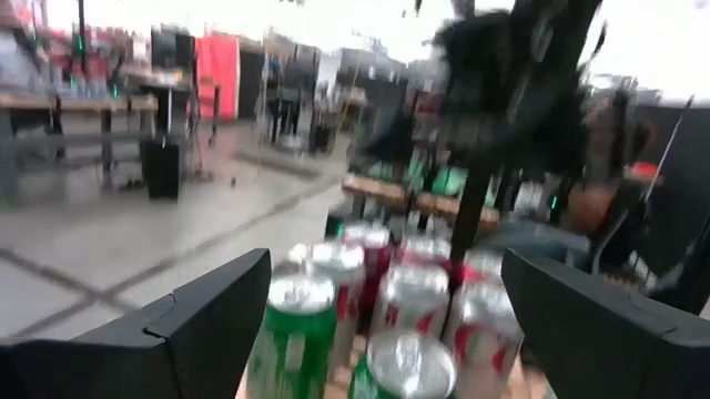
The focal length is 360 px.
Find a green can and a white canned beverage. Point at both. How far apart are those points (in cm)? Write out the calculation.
Green can: pixel (286, 370), depth ≈ 25.6 cm
White canned beverage: pixel (334, 258), depth ≈ 33.4 cm
Offset in the image plane ≈ 7.4 cm
Depth offset = 33.4 - 25.6 = 7.8 cm
Distance = √(offset in the image plane² + depth offset²) = √(7.4² + 7.8²) = 10.8 cm
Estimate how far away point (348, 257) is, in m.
0.341
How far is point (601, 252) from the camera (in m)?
1.747
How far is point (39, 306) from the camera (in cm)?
179.3
